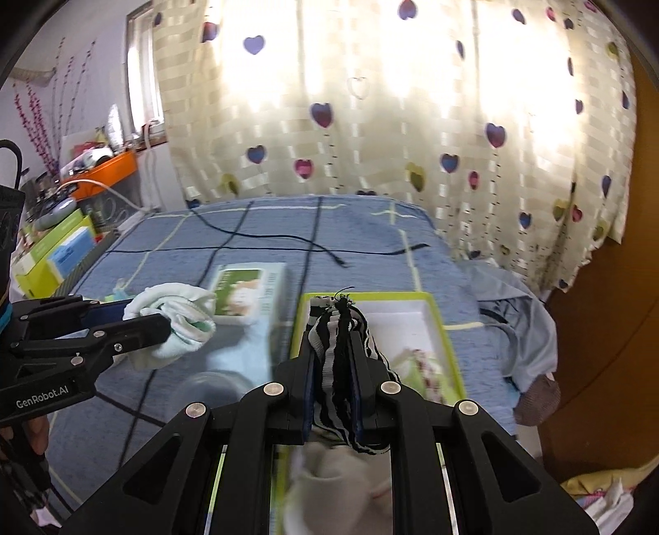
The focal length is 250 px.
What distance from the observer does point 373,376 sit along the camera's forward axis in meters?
0.085

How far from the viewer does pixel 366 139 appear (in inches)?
19.05

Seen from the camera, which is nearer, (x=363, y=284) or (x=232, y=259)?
(x=363, y=284)

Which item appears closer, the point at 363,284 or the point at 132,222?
the point at 363,284

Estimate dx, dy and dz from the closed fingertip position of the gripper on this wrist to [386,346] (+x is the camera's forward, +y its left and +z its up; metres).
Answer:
(0.137, -0.063, -0.041)

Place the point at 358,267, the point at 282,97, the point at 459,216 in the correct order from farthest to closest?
the point at 459,216 > the point at 282,97 > the point at 358,267

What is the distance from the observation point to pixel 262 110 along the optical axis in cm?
45.6

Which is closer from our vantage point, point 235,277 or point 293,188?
point 235,277

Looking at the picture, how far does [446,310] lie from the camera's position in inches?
11.83

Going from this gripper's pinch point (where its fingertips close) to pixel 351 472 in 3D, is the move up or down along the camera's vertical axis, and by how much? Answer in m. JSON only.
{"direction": "down", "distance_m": 0.091}

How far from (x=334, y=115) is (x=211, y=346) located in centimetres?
51.4

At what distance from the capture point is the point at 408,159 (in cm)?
53.3

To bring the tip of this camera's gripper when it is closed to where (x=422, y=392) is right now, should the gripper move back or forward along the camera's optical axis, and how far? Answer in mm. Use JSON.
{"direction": "forward", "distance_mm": 54}

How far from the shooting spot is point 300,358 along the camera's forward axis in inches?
3.75

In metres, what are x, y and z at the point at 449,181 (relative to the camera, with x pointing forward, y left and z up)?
(0.500, -0.277, 0.214)

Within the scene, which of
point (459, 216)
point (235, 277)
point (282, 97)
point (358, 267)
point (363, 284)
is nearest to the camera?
point (235, 277)

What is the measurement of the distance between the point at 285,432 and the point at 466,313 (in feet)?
0.977

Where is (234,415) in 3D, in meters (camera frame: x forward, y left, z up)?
(0.066, 0.028, -0.043)

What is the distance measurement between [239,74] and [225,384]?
584 mm

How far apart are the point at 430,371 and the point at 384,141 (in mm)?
488

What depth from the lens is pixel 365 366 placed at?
0.088 m

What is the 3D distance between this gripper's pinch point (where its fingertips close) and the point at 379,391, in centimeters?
5.6

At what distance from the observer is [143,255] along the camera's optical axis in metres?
0.421

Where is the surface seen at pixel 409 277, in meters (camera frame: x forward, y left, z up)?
(0.354, -0.118, -0.002)

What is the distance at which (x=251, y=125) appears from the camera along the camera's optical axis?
473 millimetres

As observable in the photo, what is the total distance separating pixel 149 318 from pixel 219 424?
3.62 inches

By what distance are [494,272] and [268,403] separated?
70.5 centimetres
